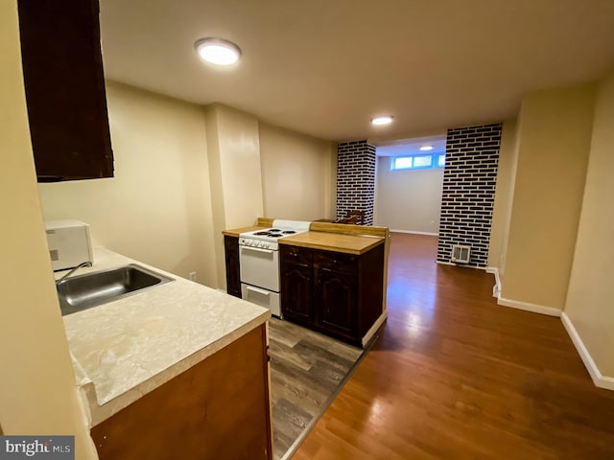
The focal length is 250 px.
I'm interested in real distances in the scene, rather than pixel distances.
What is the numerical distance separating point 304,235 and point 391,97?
1716mm

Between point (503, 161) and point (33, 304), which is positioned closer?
point (33, 304)

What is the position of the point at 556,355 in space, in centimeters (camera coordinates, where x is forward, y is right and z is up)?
(207, 209, -105)

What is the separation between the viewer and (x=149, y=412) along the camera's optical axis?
0.71 m

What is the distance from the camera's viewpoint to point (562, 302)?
103 inches

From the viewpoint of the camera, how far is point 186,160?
9.06 feet

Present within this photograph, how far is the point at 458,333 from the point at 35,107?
304cm

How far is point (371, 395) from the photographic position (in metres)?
1.70

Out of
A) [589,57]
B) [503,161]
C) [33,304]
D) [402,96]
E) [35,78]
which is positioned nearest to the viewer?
[33,304]

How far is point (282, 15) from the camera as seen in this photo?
1390 millimetres

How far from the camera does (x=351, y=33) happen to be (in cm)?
154

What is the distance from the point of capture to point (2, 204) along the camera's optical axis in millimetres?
338

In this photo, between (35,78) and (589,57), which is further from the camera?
(589,57)

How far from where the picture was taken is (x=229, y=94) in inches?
98.5

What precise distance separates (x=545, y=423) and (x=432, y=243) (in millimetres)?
4950

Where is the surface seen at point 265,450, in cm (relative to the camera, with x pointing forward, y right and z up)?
(111, -19, -99)

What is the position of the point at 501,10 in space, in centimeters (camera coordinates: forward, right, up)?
(135, 106, 120)

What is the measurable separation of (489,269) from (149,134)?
199 inches

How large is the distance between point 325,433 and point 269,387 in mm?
669

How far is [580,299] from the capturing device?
220 cm

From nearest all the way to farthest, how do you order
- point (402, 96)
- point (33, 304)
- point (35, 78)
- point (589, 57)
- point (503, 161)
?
point (33, 304)
point (35, 78)
point (589, 57)
point (402, 96)
point (503, 161)

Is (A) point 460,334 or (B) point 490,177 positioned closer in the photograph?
(A) point 460,334

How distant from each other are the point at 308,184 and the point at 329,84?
8.25ft
